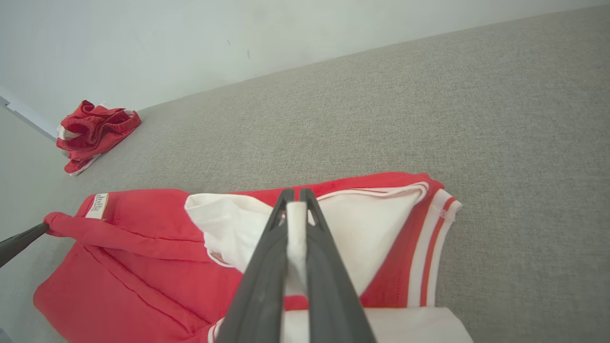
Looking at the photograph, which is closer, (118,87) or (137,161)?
(137,161)

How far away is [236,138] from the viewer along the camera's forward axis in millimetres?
286

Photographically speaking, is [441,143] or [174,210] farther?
[174,210]

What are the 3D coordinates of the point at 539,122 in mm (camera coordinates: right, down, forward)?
(167, -49, 161)

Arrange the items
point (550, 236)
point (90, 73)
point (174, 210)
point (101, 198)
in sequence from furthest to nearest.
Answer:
point (90, 73) > point (101, 198) > point (174, 210) > point (550, 236)

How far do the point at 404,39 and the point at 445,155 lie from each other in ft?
1.152

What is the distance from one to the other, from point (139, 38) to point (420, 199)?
2.348 ft

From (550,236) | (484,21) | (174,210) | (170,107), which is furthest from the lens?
(170,107)

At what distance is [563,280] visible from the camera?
112 mm

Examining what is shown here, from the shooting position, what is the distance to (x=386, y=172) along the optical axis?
18.1 centimetres

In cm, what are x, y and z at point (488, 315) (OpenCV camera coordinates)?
(9.4, 6.4, 11.7)

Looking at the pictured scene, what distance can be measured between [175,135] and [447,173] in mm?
368

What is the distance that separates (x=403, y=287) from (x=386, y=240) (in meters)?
0.031

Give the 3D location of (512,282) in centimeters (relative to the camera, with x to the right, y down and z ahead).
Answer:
(10.9, 4.9, 12.0)

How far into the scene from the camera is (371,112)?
8.86 inches

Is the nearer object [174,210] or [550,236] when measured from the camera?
[550,236]

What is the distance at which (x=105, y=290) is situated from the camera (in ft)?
0.729

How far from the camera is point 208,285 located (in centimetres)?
18.2

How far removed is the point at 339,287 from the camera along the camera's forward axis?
6.1 centimetres

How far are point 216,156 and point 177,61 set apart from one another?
452 millimetres

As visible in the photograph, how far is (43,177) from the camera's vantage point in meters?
0.934

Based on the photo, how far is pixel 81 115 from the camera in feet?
1.348

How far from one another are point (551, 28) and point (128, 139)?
2.051 feet
